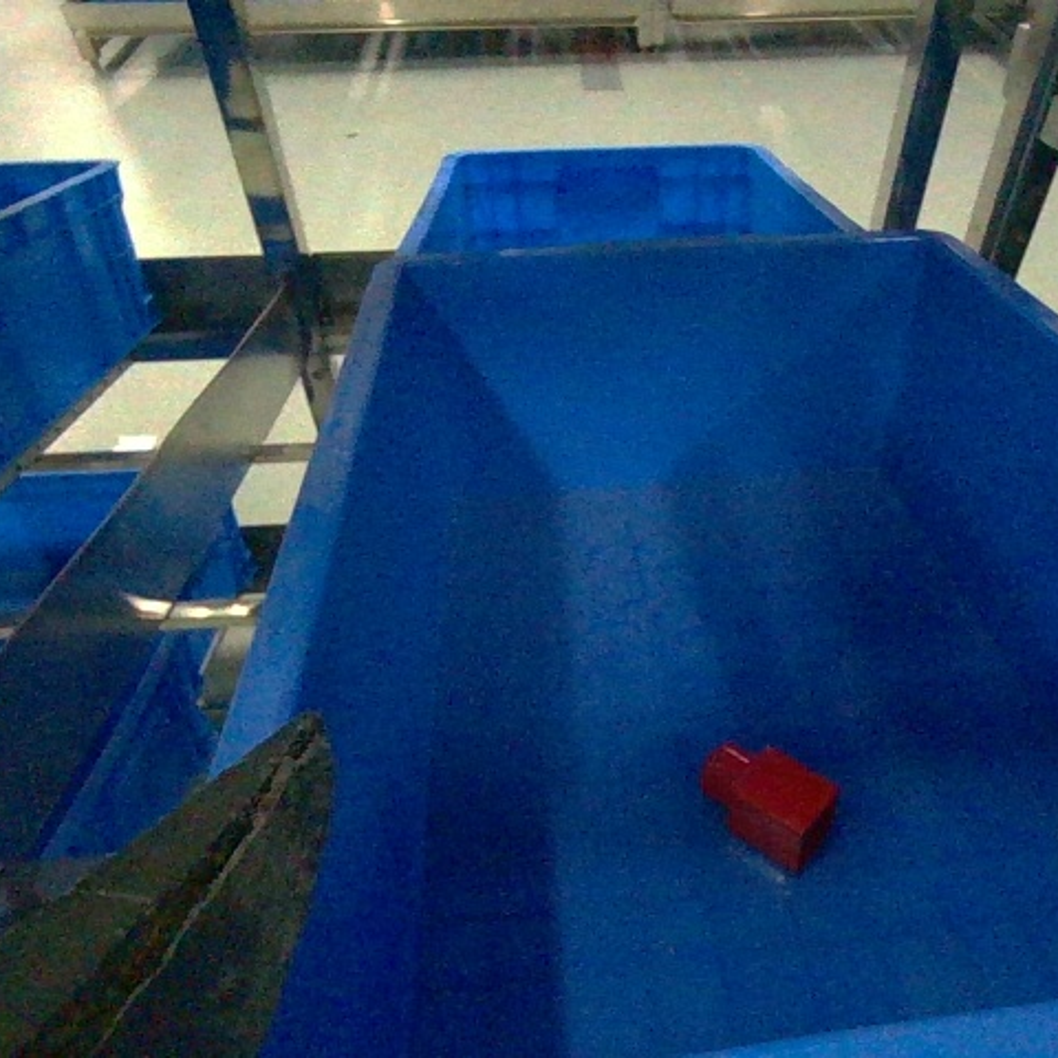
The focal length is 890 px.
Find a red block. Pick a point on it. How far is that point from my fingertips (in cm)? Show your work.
Where the fingertips would meet: at (692, 748), depth ≈ 10.1 cm
Red block: at (774, 799), depth ≈ 37.7 cm
Ahead = object depth − fingertip depth = 37.7 − 10.1 = 27.6 cm
Right of the fingertips ≈ 6.0 cm
Down from the fingertips ≈ 8.4 cm
Total distance = √(ahead² + right² + down²) = √(27.6² + 6.0² + 8.4²) = 29.5 cm
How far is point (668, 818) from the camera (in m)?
0.411
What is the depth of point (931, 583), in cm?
53.7
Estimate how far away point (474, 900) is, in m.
0.381
